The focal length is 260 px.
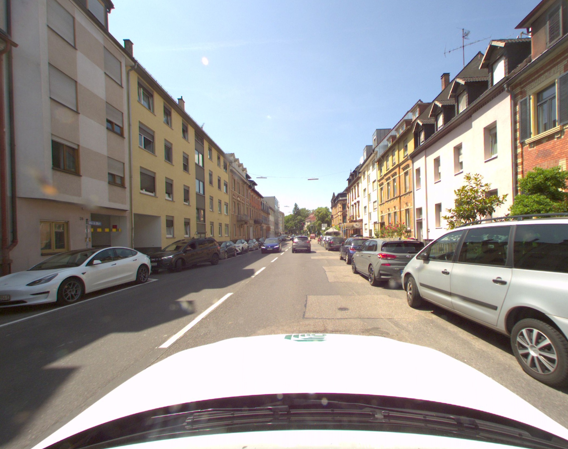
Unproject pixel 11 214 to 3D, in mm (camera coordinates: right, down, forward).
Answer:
(-9214, -296, 9503)

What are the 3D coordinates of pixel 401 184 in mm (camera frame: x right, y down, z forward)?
(11250, -3724, 24042)

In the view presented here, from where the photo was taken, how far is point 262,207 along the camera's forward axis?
210 feet

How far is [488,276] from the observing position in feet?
10.1

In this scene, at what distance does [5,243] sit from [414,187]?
76.2ft

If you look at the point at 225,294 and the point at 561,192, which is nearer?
the point at 225,294

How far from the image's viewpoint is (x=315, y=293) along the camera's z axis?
6880 millimetres

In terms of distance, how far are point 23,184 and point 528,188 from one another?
56.9 feet

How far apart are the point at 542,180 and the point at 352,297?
23.6 ft

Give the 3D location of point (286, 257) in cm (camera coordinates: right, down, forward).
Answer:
(27, 242, 1878)

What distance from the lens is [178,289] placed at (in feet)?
27.0

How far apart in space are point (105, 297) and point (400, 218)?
23334mm

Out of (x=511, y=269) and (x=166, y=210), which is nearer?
(x=511, y=269)

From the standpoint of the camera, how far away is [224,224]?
33.3 metres

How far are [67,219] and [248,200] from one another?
1406 inches

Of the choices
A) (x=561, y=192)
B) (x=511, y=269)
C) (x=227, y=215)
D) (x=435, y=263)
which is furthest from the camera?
(x=227, y=215)

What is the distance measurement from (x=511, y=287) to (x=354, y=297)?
3.83m

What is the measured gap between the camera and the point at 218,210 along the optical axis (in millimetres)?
31036

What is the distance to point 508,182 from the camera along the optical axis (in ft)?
35.1

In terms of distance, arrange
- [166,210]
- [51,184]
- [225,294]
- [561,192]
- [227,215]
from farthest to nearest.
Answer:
[227,215] → [166,210] → [51,184] → [561,192] → [225,294]

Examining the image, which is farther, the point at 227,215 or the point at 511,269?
the point at 227,215

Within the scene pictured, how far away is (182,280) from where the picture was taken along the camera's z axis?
10283 millimetres

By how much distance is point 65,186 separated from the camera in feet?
36.1
